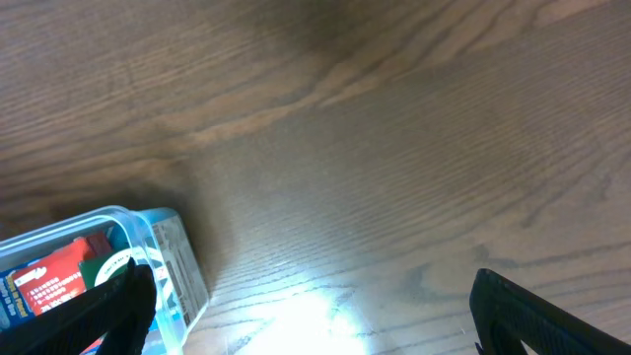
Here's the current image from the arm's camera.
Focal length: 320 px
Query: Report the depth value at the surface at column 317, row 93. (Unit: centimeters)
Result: 31.4 cm from the camera.
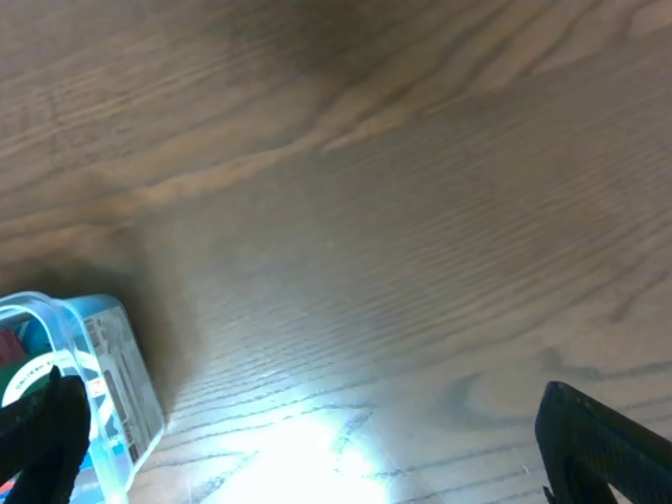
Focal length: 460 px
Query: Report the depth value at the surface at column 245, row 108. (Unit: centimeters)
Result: 31.2 cm from the camera.
